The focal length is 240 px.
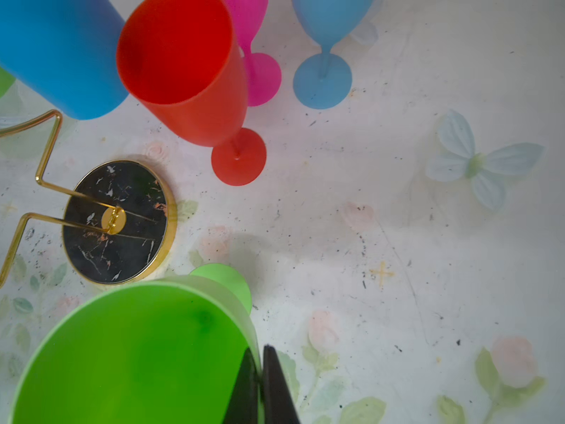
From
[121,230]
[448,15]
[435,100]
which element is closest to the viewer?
[121,230]

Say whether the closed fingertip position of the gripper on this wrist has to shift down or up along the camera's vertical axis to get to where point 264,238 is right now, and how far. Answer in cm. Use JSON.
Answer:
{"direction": "up", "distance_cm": 2.4}

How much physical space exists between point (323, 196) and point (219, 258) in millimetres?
148

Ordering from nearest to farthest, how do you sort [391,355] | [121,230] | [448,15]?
[391,355] < [121,230] < [448,15]

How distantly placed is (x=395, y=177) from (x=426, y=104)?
95 mm

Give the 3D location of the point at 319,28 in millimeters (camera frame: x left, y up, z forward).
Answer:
(-31, 152, 224)

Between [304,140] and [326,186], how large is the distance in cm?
6.3

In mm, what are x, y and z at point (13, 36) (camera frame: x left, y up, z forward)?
(147, 90, 120)

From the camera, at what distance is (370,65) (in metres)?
0.327

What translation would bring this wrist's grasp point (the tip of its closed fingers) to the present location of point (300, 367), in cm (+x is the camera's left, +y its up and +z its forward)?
(-2.9, -10.9, 17.0)

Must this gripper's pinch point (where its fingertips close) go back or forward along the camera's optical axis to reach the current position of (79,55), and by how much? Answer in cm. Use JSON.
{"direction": "forward", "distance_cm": 5.1}

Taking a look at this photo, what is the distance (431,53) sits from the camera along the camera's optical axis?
0.325m

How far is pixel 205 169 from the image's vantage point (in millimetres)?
314

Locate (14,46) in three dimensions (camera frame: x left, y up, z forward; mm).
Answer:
(150, 87, 123)

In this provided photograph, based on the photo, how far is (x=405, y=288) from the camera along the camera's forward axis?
0.272 metres

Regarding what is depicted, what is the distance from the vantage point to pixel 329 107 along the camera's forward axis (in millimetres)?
319

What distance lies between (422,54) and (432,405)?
376mm

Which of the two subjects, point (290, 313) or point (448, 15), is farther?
point (448, 15)

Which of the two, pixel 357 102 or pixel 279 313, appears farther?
pixel 357 102

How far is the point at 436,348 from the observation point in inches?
10.20

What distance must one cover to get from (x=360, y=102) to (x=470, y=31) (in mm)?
152

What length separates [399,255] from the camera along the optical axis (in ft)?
0.917

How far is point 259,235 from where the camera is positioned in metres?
0.292

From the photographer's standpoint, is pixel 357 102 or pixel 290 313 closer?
pixel 290 313

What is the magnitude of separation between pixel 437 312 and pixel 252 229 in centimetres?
22.0

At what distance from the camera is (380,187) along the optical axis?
29.6 cm

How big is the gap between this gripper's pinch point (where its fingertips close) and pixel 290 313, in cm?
19.1
